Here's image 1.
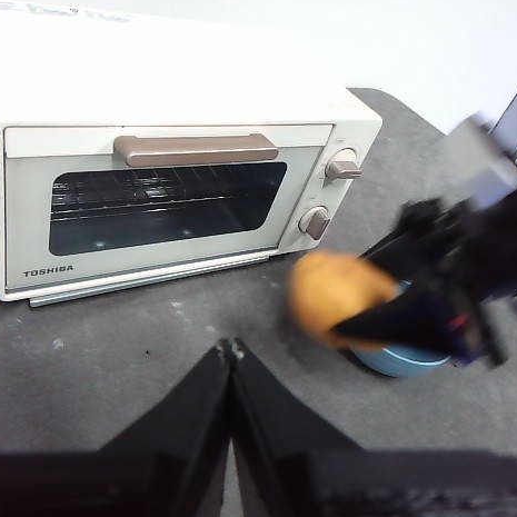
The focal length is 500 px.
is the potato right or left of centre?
Right.
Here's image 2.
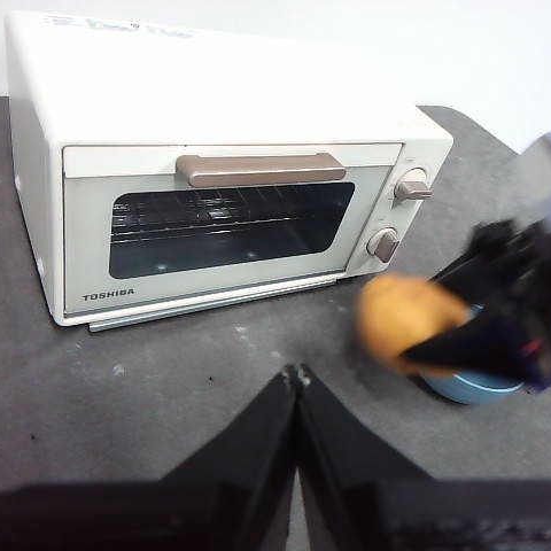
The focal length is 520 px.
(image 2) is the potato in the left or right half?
Right.
